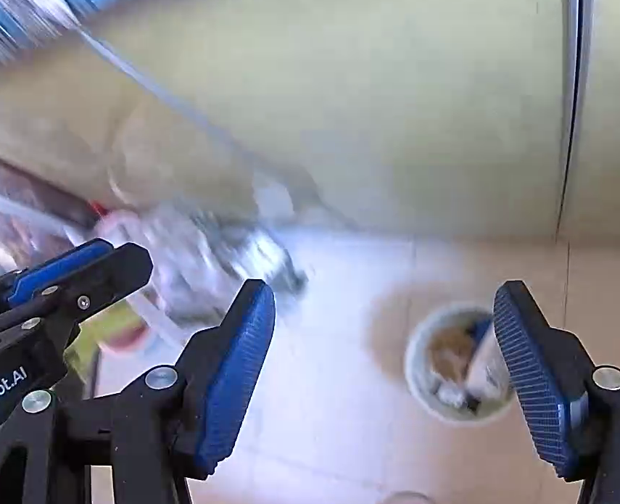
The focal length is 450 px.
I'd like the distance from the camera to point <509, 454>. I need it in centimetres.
68.7

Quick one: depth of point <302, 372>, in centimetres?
83.4

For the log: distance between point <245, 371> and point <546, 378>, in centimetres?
6.1

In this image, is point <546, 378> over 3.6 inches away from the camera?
Nope.

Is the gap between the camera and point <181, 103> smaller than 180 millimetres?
Nope.

